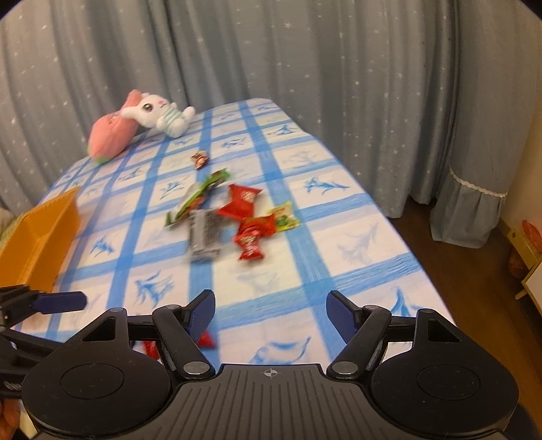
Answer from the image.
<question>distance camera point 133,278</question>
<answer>It's about 0.284 m away.</answer>
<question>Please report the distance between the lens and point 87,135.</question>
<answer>The camera is 0.757 m from point 87,135.</answer>
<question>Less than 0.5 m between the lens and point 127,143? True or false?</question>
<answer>False.</answer>
